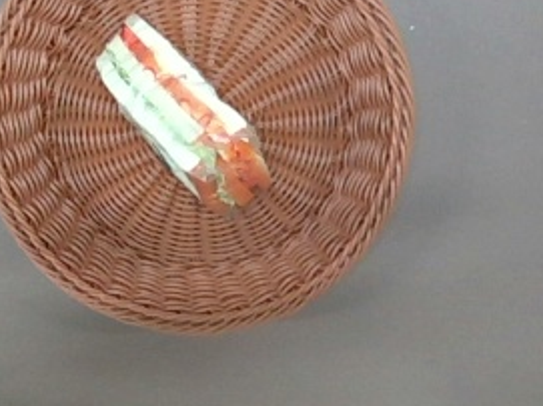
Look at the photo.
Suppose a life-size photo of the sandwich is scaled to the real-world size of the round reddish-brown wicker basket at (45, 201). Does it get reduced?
No
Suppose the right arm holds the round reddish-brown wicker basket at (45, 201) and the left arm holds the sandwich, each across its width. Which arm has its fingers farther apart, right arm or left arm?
Right arm
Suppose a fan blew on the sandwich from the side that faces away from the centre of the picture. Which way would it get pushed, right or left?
Right
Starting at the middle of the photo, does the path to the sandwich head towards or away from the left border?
Towards
